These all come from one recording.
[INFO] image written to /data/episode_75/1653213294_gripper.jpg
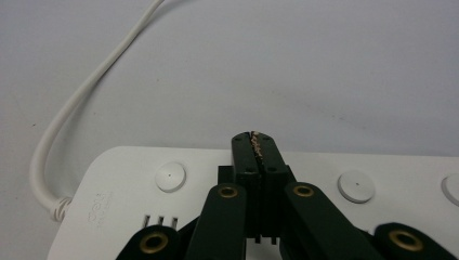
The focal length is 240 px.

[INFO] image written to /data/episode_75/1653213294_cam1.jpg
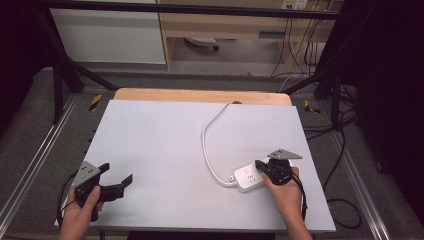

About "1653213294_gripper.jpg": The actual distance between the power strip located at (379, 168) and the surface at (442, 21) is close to 0.189 m.
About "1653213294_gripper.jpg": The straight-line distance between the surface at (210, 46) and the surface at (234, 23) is 0.041 m.
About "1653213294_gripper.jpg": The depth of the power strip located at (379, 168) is 0.108 m.
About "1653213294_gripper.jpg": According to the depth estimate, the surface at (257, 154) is 0.084 m from the camera.
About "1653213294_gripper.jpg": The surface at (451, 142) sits 0.142 m from the camera.
